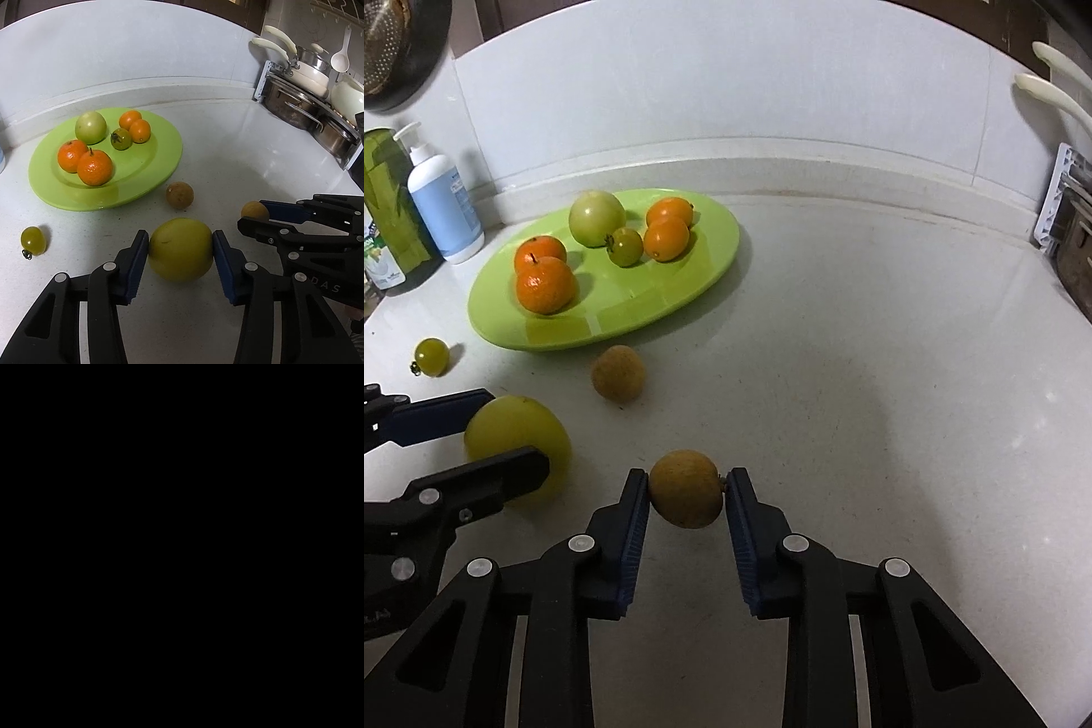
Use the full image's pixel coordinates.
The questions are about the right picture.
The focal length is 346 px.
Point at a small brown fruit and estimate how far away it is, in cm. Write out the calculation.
Pixel: (686, 488)
Edges: (685, 449), (685, 529)
Size in pixels = 529 - 449 = 80 px
Real size ~ 2.7 cm
Distance = focal length * real size / size in pixels = 346 * 2.7 / 80 = 11.7 cm
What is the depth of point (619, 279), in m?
0.240
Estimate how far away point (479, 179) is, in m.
0.328
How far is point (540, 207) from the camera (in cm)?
35.3
